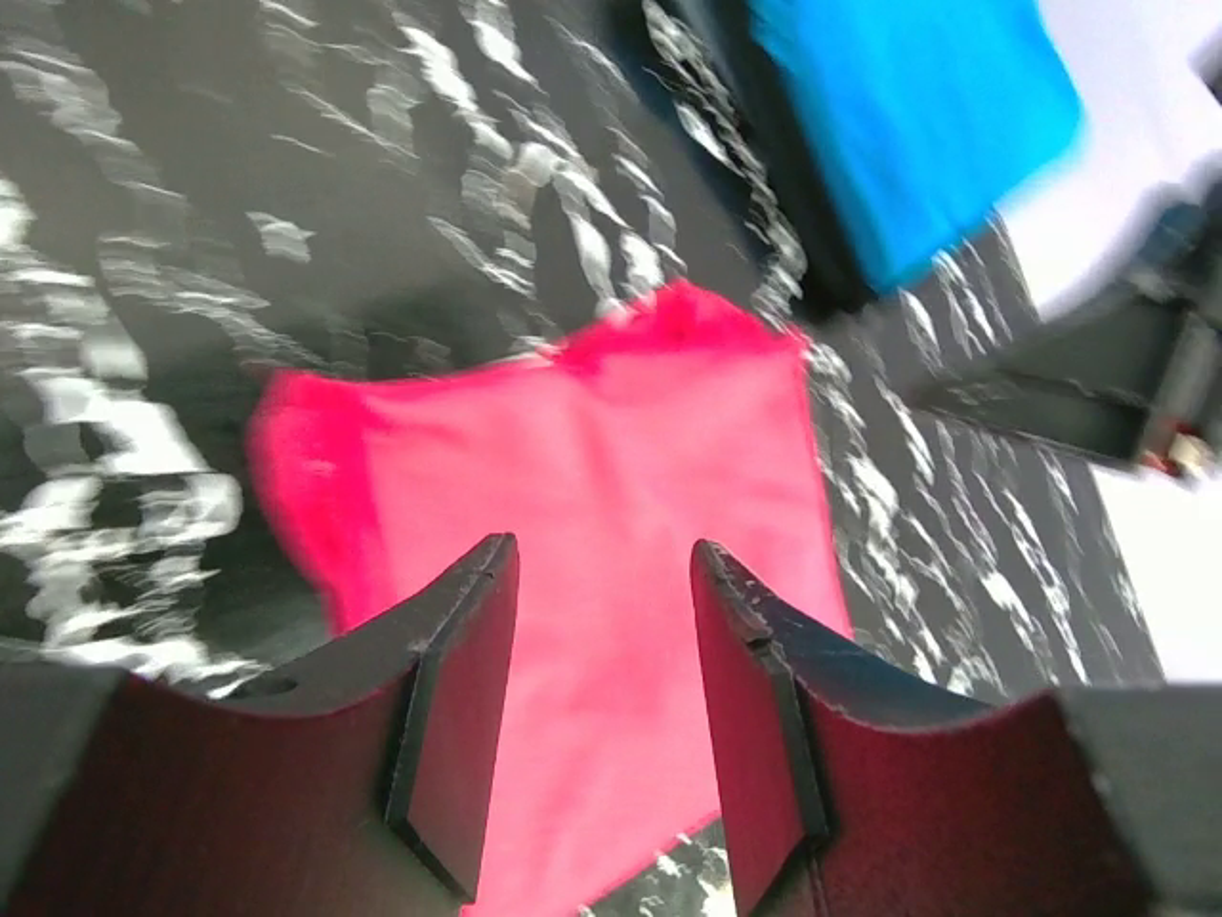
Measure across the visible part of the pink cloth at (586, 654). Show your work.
Actual size ≈ 19.0 cm
Endpoints: (519, 362), (636, 871)
Apparent size = √((636 - 519)² + (871 - 362)²) = 522 px
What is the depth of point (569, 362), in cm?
29.2
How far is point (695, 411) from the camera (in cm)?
31.8
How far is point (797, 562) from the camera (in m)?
0.34
